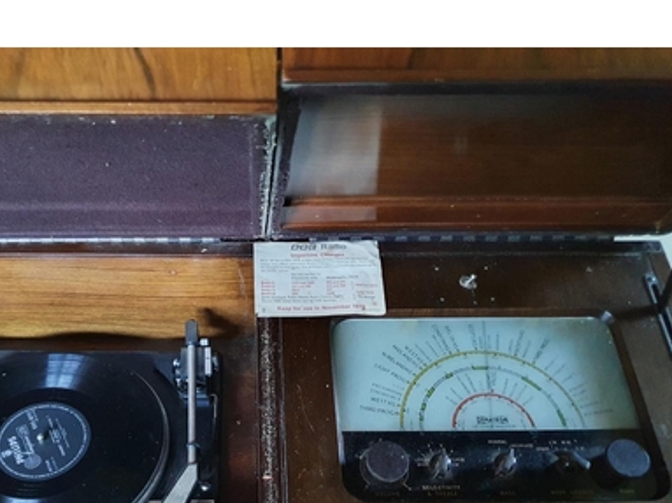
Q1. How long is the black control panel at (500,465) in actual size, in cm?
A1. 29.9 cm.

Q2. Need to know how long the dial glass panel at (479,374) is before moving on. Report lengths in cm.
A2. 28.8 cm.

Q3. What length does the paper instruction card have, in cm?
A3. 12.7 cm.

